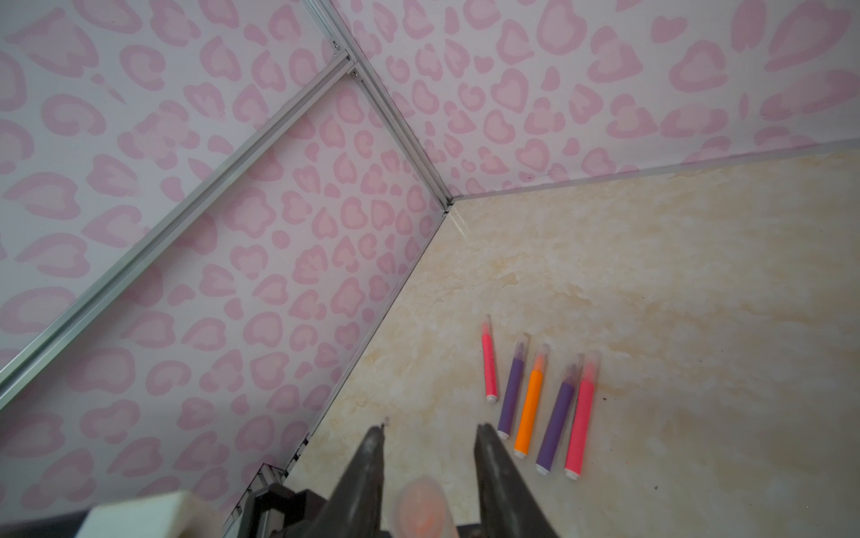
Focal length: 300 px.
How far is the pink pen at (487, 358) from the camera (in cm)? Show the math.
Real size ~ 13.1 cm
Endpoints: (484, 317), (492, 402)
Size in pixels = sqrt((492 - 484)**2 + (402 - 317)**2) = 85 px
Depth = focal length * real size / size in pixels = 300 * 13.1 / 85 = 46.2 cm
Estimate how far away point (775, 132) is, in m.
0.407
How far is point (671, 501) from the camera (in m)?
0.267
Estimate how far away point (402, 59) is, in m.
0.623
